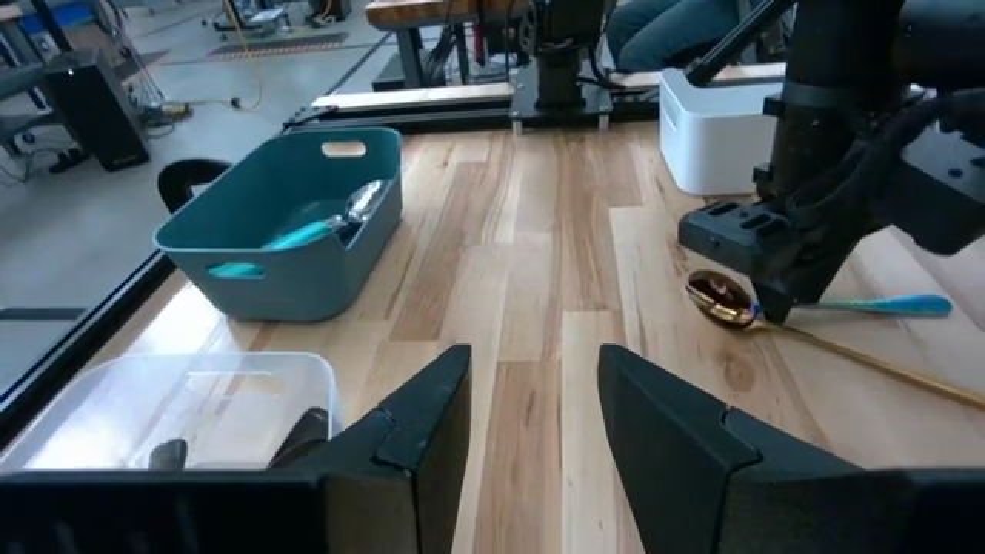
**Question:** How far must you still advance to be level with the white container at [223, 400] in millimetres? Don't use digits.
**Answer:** one hundred ninety-two millimetres

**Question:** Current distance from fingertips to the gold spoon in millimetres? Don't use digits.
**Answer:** two hundred eighty millimetres

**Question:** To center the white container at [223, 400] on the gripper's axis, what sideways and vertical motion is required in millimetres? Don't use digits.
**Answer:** one hundred ninety-six millimetres left, one hundred thirty-six millimetres down

